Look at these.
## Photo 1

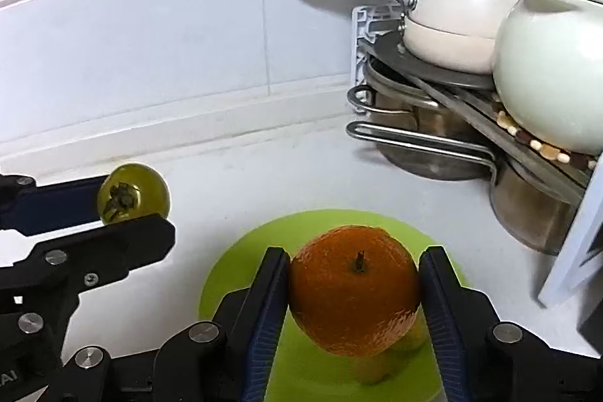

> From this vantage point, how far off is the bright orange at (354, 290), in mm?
100 millimeters.
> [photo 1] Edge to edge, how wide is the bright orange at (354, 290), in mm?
36 millimeters.
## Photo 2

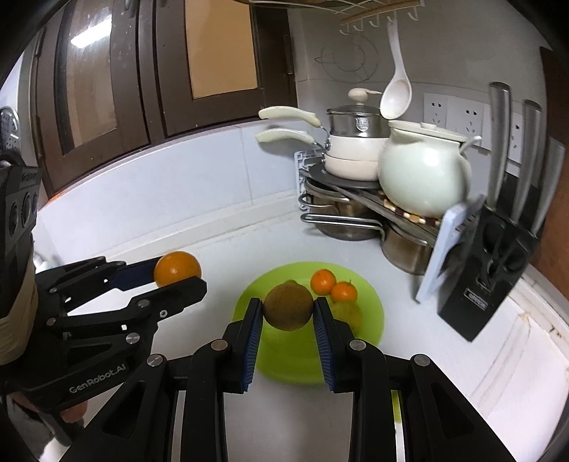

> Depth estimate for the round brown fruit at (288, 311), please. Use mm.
108 millimeters.
